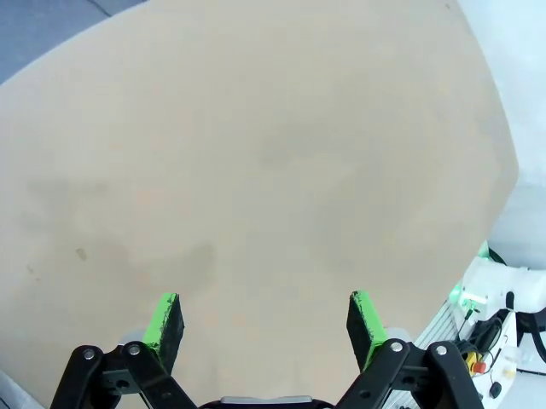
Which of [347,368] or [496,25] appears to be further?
[496,25]

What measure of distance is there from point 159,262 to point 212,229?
0.203 feet

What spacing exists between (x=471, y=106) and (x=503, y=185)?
0.21 m

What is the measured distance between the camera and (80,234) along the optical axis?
24.4cm

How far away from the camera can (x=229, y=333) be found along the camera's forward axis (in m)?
0.31

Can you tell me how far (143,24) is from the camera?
253mm

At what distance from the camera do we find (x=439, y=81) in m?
0.44

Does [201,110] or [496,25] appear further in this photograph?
[496,25]

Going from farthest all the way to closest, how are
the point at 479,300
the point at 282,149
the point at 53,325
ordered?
1. the point at 479,300
2. the point at 282,149
3. the point at 53,325

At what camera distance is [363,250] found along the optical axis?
385 millimetres

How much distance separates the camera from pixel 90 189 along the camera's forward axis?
0.25 metres

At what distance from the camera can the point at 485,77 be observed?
1.709ft

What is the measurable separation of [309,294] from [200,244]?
0.459 feet

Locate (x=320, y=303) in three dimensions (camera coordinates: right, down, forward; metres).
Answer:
(0.050, 0.100, 0.359)

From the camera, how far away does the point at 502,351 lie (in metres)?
0.83

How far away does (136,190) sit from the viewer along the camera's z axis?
26.6 cm

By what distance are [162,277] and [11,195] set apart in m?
0.17

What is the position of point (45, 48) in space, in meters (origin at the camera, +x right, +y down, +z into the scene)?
(-0.872, -0.642, 0.780)

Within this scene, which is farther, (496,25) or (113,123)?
(496,25)

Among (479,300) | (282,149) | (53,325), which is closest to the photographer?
(53,325)

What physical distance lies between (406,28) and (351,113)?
0.21m

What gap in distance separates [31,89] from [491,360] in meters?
1.30

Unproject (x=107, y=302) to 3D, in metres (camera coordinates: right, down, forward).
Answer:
(-0.164, 0.079, 0.256)
